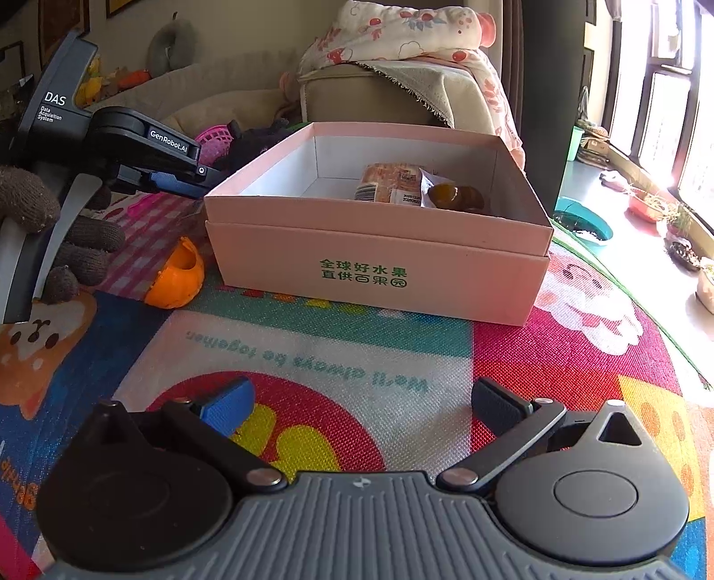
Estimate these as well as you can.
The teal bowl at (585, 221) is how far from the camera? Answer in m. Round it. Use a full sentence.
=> In this image, the depth of the teal bowl at (585, 221) is roughly 1.20 metres.
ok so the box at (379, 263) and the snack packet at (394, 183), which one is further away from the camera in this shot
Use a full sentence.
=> From the camera's viewpoint, the farther of the box at (379, 263) and the snack packet at (394, 183) is the snack packet.
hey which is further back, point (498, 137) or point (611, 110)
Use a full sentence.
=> In terms of distance to the camera, between point (498, 137) and point (611, 110) the larger belongs to point (611, 110).
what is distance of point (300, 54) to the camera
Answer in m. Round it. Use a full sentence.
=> From the lens, point (300, 54) is about 0.85 metres away.
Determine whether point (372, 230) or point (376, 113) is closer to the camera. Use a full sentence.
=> Checking point (372, 230) against point (376, 113), the one with less depth is point (372, 230).
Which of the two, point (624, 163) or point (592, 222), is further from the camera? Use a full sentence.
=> Checking point (624, 163) against point (592, 222), the farther from the camera turns out to be point (624, 163).
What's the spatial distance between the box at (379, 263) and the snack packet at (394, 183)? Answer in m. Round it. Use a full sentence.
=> The segment joining the box at (379, 263) and the snack packet at (394, 183) has a length of 0.12 metres.
